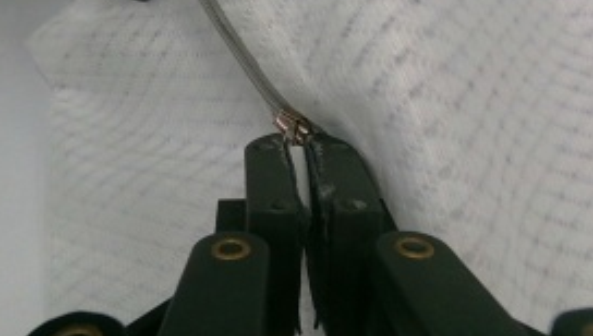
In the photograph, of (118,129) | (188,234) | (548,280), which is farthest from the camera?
(118,129)

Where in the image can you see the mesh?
(513, 64)

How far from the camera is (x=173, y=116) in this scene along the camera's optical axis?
0.14 metres

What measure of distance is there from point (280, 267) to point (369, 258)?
1.4 centimetres

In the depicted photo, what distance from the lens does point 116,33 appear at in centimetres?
15.5

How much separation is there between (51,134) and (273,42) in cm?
9.7

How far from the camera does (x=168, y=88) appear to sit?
0.14 m

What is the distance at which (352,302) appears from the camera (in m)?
0.08

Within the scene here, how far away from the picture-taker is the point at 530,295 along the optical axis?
93mm

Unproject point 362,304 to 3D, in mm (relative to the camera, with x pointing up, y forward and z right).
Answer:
(-22, 79, 11)

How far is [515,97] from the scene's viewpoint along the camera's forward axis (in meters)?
0.12

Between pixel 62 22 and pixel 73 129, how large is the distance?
47 millimetres

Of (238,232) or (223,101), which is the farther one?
(223,101)

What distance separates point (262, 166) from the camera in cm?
8.8

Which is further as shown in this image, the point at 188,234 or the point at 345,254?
the point at 188,234

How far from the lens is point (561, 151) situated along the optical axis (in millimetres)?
119

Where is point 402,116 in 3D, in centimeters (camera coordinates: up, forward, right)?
(1.1, 10.0, 2.2)
